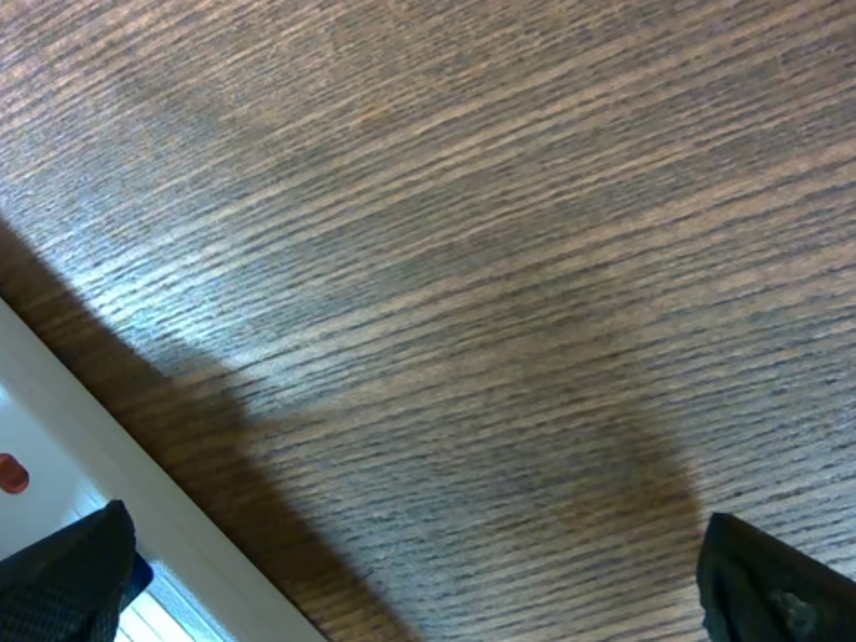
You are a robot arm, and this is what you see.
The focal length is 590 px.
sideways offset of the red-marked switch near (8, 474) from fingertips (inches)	2.8 left
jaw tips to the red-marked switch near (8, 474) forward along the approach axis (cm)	0.8
